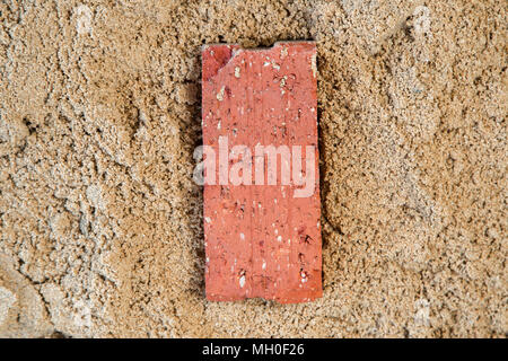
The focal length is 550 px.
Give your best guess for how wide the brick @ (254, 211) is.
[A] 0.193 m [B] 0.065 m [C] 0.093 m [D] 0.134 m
[C] 0.093 m
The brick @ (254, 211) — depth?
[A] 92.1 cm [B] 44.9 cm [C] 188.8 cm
[B] 44.9 cm
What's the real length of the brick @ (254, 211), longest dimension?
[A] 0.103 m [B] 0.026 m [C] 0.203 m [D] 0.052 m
[C] 0.203 m
